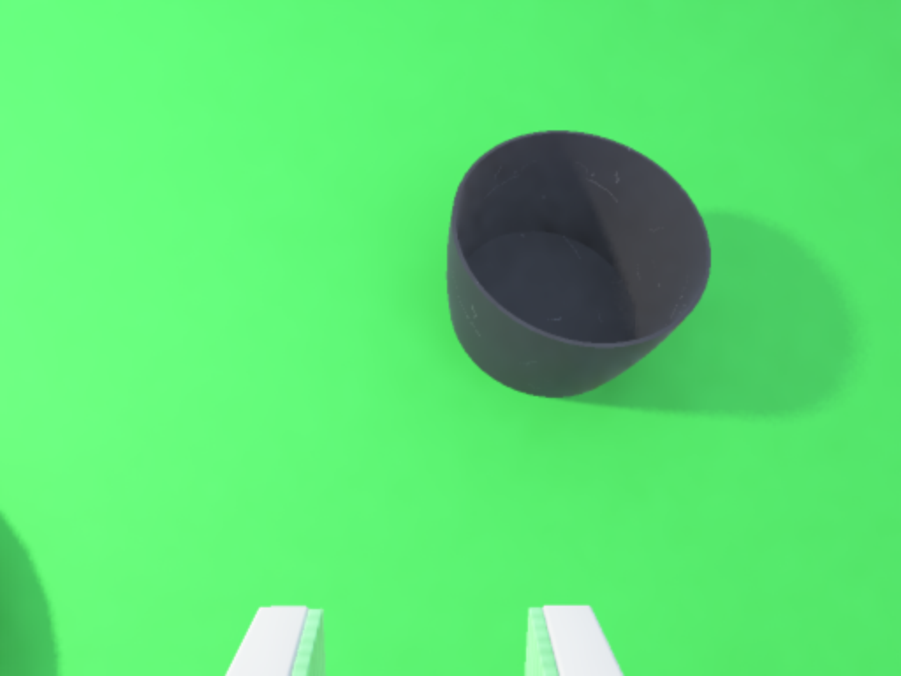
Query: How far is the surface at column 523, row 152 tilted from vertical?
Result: 1°
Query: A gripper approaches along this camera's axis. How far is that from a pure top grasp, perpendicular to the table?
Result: 28°
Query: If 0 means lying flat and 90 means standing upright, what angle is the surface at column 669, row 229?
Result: 87°
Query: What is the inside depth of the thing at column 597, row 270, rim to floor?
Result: 5.2 cm
